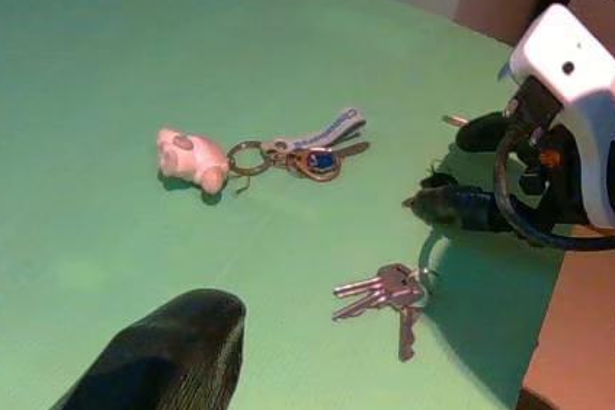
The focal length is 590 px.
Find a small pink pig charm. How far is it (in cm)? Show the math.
Pixel: (191, 156)
Edges: (157, 147), (228, 173)
Size in the image = sqrt((228 - 157)^2 + (173 - 147)^2) = 76 px
Physical size ≈ 4.2 cm
Depth = focal length * physical size / size in the image = 590 * 4.2 / 76 = 32.6 cm
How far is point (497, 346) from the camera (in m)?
0.318
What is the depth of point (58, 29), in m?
0.410
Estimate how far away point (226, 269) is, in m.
0.314
